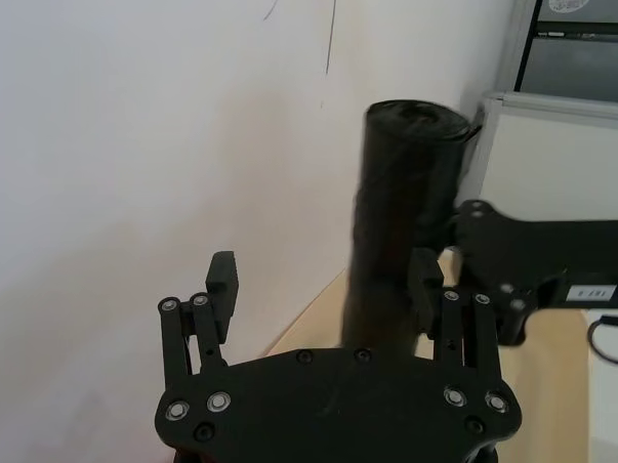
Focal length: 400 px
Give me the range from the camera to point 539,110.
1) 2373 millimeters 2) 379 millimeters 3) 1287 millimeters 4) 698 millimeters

4

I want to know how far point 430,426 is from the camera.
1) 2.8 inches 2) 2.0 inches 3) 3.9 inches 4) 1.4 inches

3

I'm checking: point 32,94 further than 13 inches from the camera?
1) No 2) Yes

1

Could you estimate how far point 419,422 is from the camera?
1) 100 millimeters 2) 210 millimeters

1

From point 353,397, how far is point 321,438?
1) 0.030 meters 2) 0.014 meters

2

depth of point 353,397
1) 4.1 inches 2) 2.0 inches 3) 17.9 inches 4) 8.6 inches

1

